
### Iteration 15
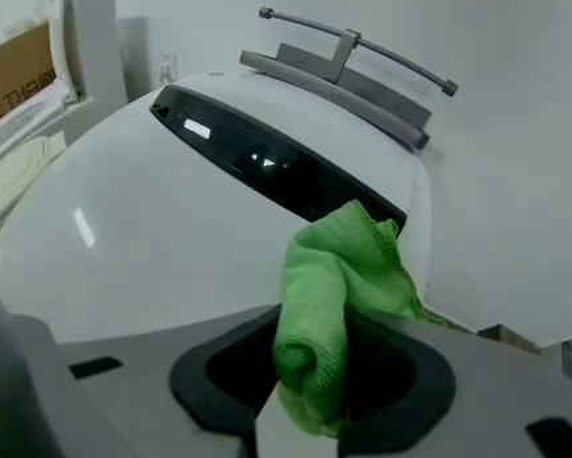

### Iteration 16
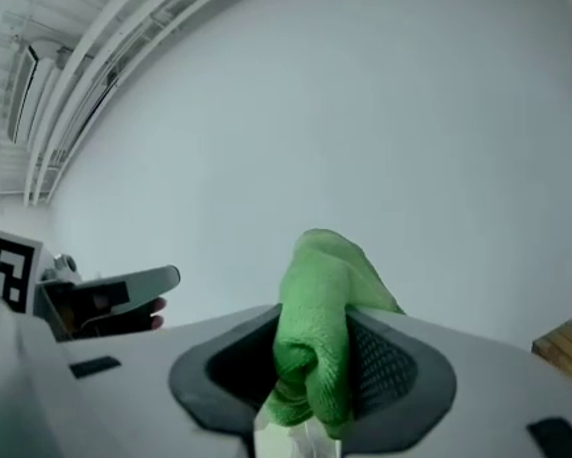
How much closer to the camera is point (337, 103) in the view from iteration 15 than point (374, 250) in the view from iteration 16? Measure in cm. 52.3 cm.
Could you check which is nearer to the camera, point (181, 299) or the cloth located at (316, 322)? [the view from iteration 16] The cloth located at (316, 322).
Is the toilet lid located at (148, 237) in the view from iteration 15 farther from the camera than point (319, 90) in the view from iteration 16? No.
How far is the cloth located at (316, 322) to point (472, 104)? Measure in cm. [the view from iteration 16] 97.7 cm.
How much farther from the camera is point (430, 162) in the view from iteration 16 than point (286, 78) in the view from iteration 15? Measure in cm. 38.2 cm.
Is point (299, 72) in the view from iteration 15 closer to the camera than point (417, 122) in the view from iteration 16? Yes.
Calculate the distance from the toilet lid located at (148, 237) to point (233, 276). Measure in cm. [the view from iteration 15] 6.9 cm.
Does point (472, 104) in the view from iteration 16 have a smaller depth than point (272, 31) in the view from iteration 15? No.
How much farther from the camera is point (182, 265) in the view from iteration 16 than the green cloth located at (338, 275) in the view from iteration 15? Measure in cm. 101.0 cm.
